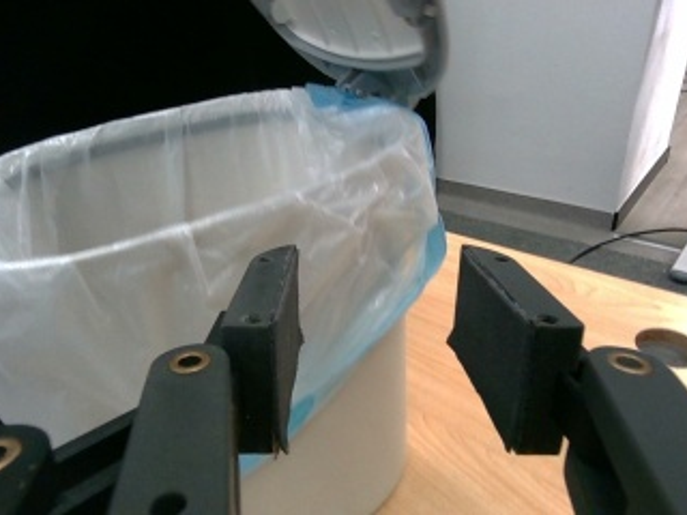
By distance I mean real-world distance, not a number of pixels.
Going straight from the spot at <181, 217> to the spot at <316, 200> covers 18.4 centimetres.
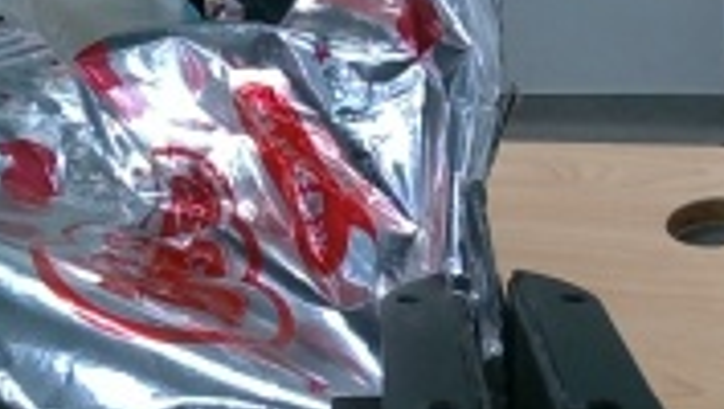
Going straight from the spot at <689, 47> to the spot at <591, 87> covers 23.4 centimetres.
